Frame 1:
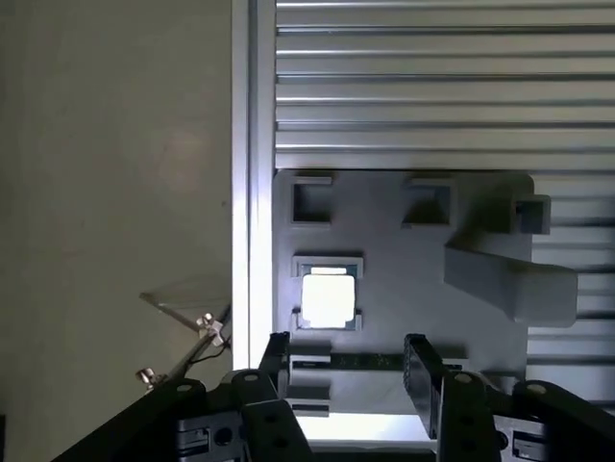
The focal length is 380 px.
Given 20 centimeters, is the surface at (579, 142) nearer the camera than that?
no
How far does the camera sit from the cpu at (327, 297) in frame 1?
30.2 centimeters
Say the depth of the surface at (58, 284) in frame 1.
117.3 centimeters
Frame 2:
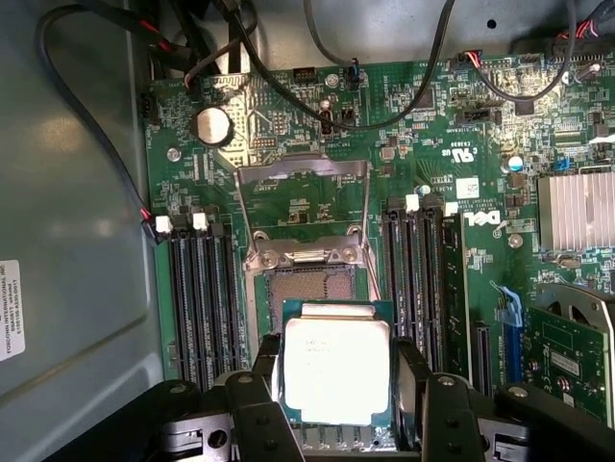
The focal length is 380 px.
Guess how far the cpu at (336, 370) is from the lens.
13.8 centimeters
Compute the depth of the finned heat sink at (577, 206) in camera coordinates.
20.7 centimeters
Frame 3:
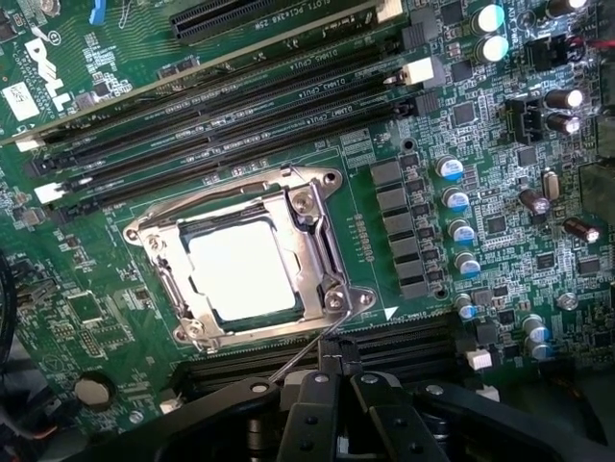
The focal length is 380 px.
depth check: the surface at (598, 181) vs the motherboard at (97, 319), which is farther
the motherboard at (97, 319)
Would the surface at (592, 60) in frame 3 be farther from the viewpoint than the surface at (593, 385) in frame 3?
no
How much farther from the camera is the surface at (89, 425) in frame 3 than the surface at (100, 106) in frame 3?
10.6 centimeters
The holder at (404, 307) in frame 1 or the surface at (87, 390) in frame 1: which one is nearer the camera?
the holder at (404, 307) in frame 1
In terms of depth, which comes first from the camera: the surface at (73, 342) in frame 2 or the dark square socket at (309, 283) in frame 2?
the surface at (73, 342) in frame 2
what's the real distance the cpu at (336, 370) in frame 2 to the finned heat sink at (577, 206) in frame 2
16.8 centimeters
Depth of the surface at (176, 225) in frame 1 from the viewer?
115.2 centimeters
